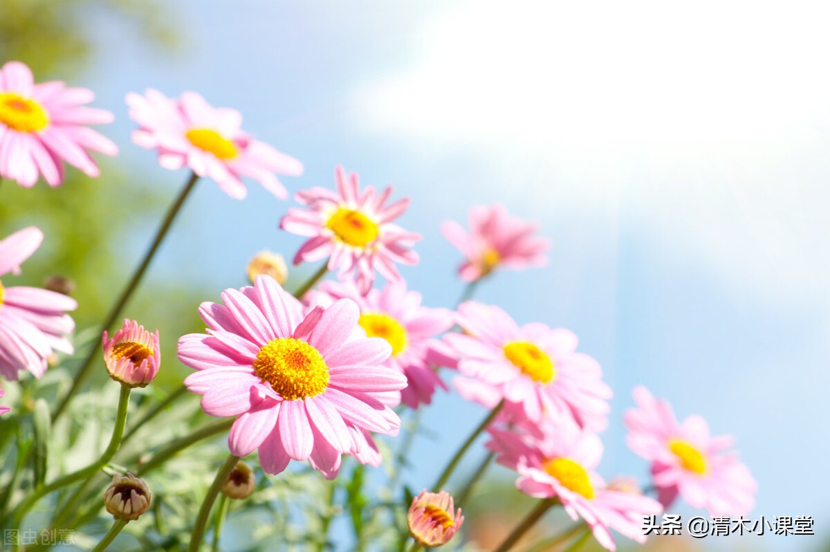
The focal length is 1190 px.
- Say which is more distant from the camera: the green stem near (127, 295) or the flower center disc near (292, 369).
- the green stem
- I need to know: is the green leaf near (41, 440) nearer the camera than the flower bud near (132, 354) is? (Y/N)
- N
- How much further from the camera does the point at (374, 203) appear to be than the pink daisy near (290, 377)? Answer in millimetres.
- 98 mm
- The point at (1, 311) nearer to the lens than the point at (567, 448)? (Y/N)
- Y
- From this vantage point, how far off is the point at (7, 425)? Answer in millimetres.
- 365 mm
